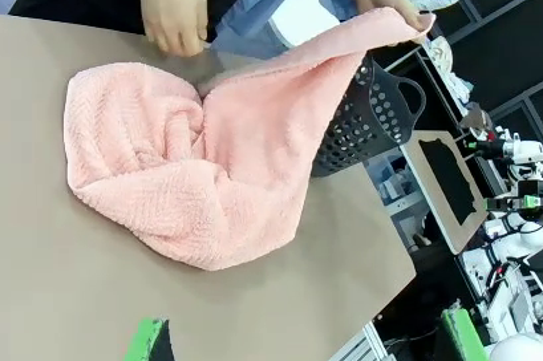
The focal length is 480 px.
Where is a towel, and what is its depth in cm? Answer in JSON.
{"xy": [202, 163], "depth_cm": 56.8}
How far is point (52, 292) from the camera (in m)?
0.418
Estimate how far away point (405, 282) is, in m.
1.099
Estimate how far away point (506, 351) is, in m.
0.874
